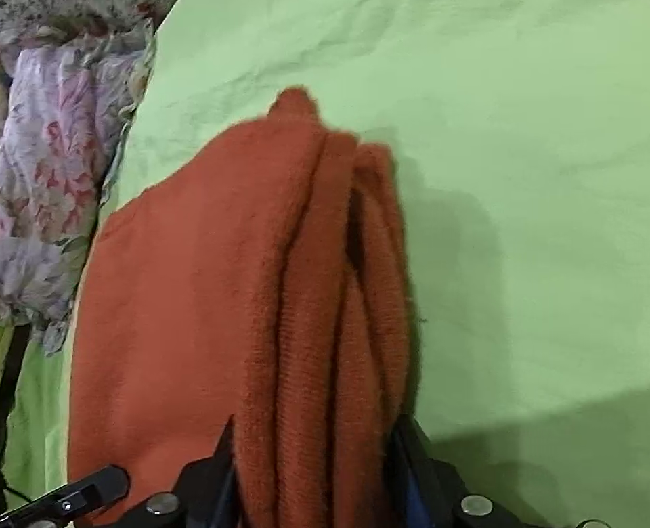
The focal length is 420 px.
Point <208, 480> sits 3.1 inches from the camera.
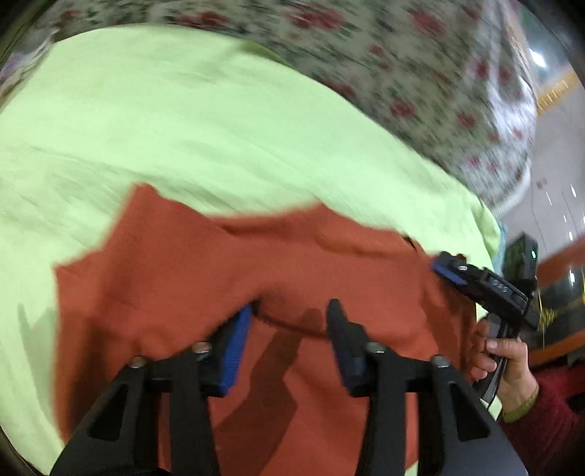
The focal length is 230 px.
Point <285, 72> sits 6.5 inches from the camera.
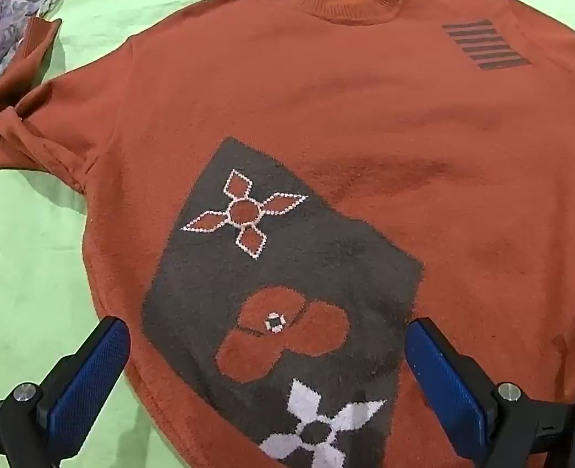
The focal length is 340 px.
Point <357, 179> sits 8.4 inches from the camera.
